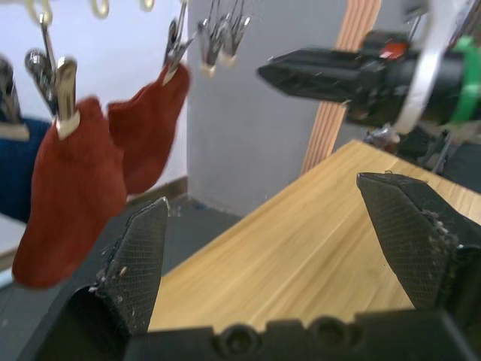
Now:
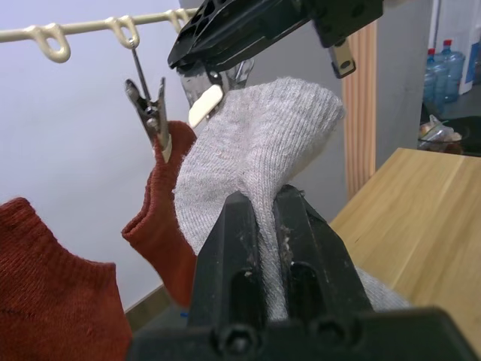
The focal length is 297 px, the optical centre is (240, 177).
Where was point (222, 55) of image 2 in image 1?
moved
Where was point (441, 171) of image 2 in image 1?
[379, 166]
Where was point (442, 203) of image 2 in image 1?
hidden
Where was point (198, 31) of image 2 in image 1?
moved
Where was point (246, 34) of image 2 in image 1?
moved
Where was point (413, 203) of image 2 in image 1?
[352, 186]
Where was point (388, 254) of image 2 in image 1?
[326, 219]
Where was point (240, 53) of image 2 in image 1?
moved
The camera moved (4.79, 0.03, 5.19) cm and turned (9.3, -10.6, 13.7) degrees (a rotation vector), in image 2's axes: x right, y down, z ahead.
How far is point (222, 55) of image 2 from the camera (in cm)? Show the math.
In image 1: it moved, so can't triangulate
Depth by eye ≈ 15.0 cm
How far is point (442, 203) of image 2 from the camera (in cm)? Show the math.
In image 1: hidden, so can't triangulate
Depth by eye ≈ 36.3 cm
